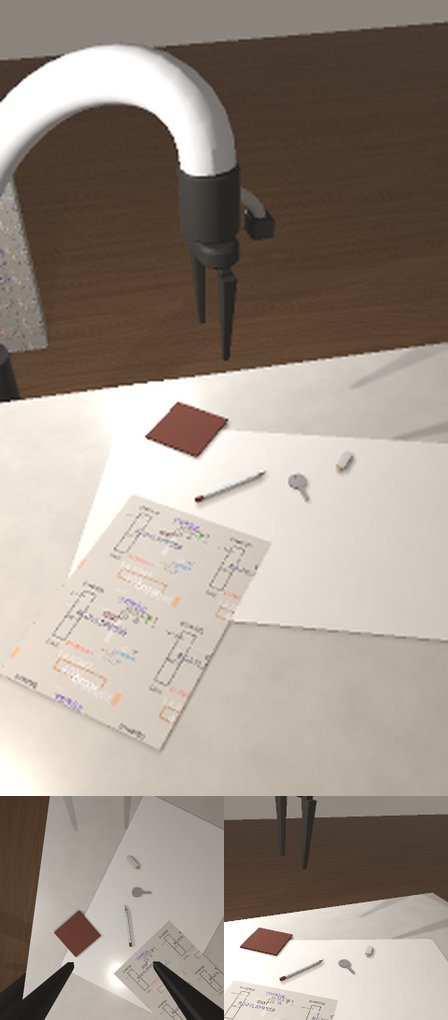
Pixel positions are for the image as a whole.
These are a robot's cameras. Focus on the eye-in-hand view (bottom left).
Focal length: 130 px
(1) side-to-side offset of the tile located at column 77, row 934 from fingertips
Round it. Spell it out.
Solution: Four inches left
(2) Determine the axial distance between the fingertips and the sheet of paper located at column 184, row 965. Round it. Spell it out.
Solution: Nine inches
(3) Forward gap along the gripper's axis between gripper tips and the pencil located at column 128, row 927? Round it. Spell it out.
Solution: Nine inches
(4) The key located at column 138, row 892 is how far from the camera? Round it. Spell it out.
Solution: Fourteen inches
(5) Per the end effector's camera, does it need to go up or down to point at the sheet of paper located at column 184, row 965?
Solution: Down
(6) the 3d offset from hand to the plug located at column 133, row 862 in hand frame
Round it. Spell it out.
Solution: Two inches right; seven inches up; nine inches forward
